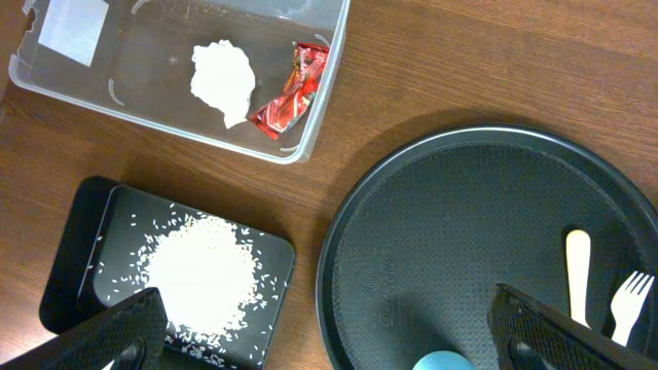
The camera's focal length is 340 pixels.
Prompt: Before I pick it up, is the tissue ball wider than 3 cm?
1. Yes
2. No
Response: 1.

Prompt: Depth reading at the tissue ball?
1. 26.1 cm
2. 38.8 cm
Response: 2.

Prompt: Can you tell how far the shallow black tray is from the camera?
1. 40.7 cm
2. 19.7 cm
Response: 1.

